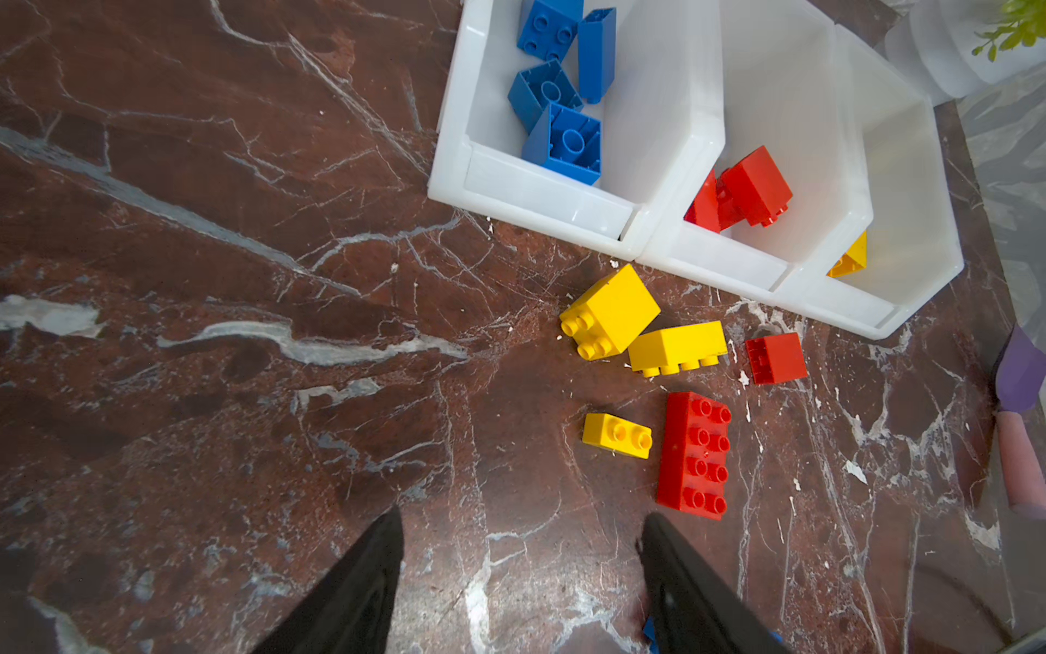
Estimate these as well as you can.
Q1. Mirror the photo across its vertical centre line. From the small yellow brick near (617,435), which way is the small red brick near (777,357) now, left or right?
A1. left

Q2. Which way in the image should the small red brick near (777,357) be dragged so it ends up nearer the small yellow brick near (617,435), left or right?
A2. left

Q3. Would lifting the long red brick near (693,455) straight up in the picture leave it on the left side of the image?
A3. no

